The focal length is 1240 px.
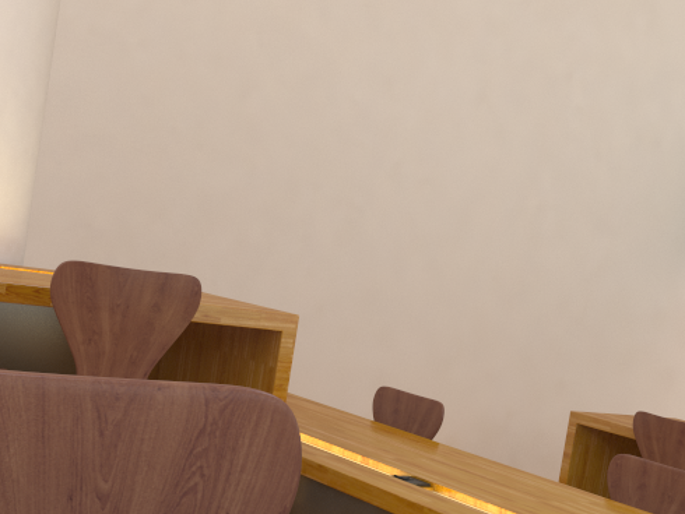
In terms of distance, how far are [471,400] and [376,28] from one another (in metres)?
2.24

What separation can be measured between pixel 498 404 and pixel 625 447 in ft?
5.17

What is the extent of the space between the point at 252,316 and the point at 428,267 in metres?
3.78

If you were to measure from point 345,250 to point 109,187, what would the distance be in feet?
4.73

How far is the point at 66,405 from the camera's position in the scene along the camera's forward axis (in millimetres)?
854

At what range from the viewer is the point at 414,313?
276 inches

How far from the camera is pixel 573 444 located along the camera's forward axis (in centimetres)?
574

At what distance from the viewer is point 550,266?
7616 mm

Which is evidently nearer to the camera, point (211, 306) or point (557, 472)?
point (211, 306)

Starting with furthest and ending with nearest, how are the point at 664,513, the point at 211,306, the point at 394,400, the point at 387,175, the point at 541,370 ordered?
the point at 541,370, the point at 387,175, the point at 394,400, the point at 664,513, the point at 211,306

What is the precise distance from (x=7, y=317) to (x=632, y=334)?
17.5ft

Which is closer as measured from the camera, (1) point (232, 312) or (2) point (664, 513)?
(1) point (232, 312)

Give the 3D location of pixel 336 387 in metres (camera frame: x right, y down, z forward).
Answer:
(-0.04, 0.71, 6.73)

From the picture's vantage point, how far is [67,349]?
380 cm

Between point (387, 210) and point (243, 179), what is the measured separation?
948 millimetres

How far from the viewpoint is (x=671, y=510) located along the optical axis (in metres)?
3.64

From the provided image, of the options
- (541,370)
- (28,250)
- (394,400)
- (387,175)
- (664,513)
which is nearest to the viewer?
(664,513)

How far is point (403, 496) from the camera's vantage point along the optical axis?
3.03 metres

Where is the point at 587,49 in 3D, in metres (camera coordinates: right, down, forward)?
(1.47, -1.24, 7.62)

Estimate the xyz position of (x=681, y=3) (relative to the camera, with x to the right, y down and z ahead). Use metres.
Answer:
(2.14, -1.60, 8.07)

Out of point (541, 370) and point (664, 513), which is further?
point (541, 370)

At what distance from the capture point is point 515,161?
735 centimetres

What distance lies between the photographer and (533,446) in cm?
769
